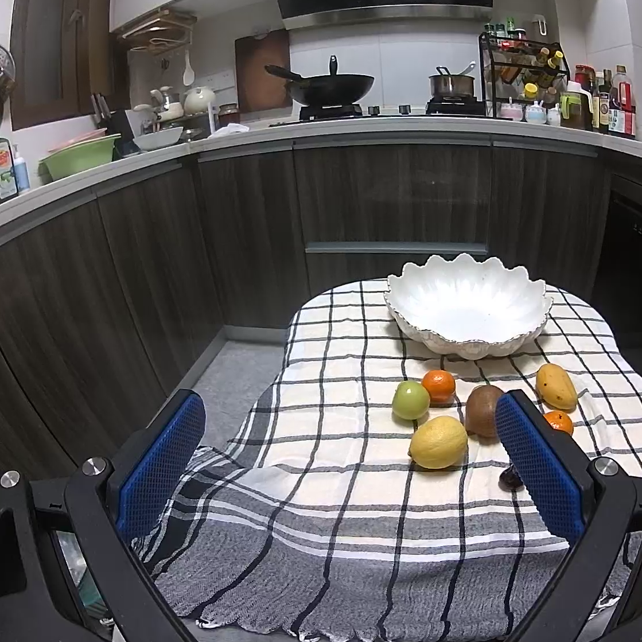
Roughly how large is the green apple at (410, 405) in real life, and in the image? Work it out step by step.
Physical span ≈ 4.6 cm
Opposite edges: (406, 419), (417, 382)
Apparent span = √((417 − 406)² + (419 − 382)²) = 39 px
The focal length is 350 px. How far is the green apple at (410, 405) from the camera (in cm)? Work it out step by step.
Distance from the camera = focal length × physical span / apparent span = 350 × 4.6 / 39 = 41.3 cm
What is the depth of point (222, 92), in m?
1.43
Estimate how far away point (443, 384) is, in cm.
42.1
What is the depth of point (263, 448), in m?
0.38
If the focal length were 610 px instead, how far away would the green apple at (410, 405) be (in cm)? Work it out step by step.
Distance from the camera = focal length × physical span / apparent span = 610 × 4.6 / 39 = 71.9 cm
